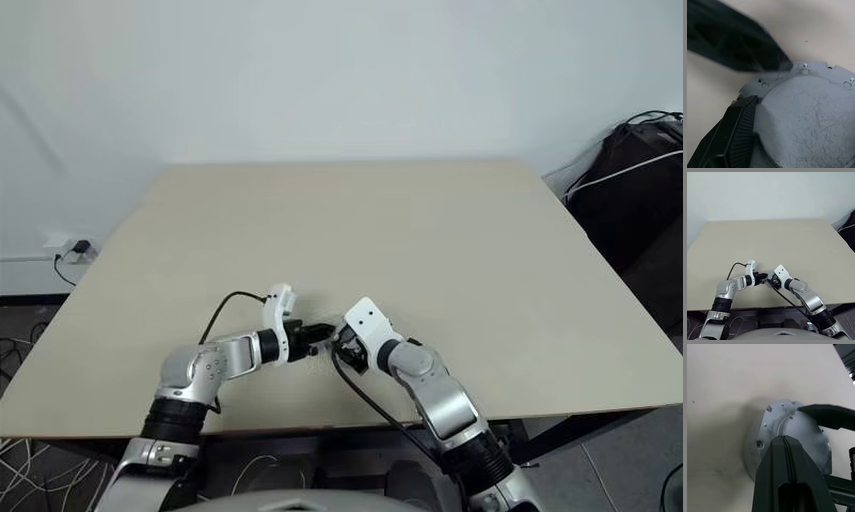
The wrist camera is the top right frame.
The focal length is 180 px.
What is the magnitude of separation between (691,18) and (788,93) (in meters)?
0.056

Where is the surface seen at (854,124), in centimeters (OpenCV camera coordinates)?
(4.0, 2.0, 8.4)

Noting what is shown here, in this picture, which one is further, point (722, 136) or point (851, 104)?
point (851, 104)

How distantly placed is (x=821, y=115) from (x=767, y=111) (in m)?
0.027

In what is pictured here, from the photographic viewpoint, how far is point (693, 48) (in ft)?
0.273

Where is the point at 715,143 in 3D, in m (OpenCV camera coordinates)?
(-0.019, 0.020, 0.062)

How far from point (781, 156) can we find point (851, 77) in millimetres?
63

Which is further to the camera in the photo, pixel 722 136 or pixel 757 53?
pixel 757 53

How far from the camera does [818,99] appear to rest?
0.303ft

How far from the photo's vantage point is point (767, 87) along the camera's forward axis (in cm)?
10.5

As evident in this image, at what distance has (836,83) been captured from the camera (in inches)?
3.98

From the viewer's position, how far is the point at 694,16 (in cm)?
7.4

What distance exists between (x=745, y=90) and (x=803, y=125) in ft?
0.130

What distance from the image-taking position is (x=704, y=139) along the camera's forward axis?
0.066 metres

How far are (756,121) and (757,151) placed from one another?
0.014 metres

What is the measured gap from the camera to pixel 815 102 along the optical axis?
9.2 cm

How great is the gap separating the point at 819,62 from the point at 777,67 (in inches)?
1.11

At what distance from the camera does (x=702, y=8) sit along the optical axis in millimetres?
73

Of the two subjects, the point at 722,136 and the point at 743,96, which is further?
the point at 743,96

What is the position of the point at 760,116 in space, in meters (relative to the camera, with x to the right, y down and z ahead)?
(-0.005, 0.016, 0.090)

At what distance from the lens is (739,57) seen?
9.5 cm
